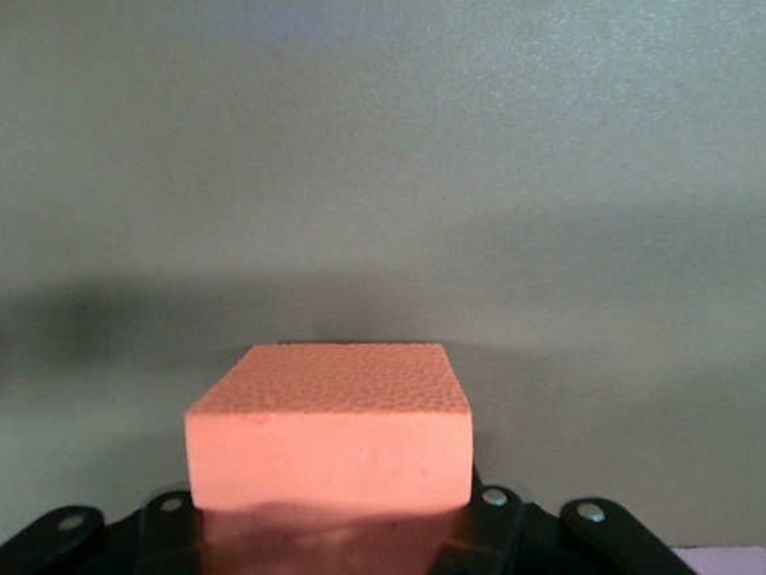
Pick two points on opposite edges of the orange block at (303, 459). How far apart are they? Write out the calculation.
True size ≈ 6.0 cm
Edge pixels: (189, 459), (471, 459)
Size in the image = 471 - 189 = 282 px
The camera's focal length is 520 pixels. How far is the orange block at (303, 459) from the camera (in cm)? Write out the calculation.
Depth = focal length · true size / size in the image = 520 · 6.0 / 282 = 11.1 cm
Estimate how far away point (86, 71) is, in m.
0.161
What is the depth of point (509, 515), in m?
0.107
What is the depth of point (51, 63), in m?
0.161
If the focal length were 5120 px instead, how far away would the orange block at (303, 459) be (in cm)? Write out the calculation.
Depth = focal length · true size / size in the image = 5120 · 6.0 / 282 = 108.9 cm
